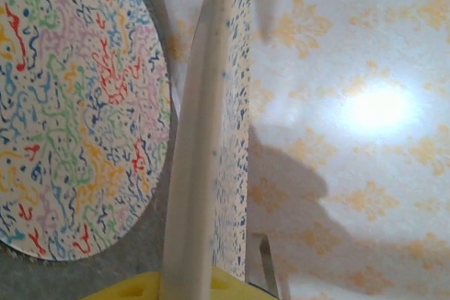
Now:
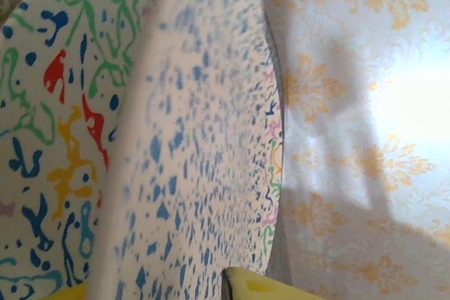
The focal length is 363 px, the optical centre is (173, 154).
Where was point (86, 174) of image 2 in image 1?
[8, 46]
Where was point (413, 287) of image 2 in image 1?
[286, 201]
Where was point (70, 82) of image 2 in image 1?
out of view
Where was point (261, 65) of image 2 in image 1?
[140, 19]
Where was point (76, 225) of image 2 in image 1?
[2, 73]
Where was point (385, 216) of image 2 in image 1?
[255, 142]
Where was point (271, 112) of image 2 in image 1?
[156, 58]
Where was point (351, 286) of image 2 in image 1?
[247, 211]
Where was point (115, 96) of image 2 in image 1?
[26, 9]
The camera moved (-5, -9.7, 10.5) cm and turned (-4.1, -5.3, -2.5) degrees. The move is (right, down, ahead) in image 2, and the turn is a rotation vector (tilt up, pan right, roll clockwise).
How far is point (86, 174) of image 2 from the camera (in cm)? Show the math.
Match in image 1: (8, 46)
Lens distortion: small
Corrected for the turn = (8, 46) rotated by (4.1, 5.3, 2.5) degrees = (49, 15)
Disparity in y = 15 - 174 = -159 px
Pixels from centre = 15 - 154 = -139 px
Depth = (focal length · move down - pixels from centre · move ahead) / disparity = (363 · (-9.7) - (-139) · 10.5) / (-159) = (-3521.1 - (-1459.5)) / (-159) = -2061.6 / (-159) = 13.0 cm
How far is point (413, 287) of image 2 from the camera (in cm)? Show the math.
Match in image 1: (286, 201)
Lens distortion: small
Corrected for the turn = (286, 201) rotated by (4.1, 5.3, 2.5) degrees = (321, 182)
Disparity in y = 182 - 287 = -105 px
Pixels from centre = 182 - 154 = 28 px
Depth = (focal length · move down - pixels from centre · move ahead) / disparity = (363 · (-9.7) - 28 · 10.5) / (-105) = (-3521.1 - 294) / (-105) = -3815.1 / (-105) = 36.3 cm
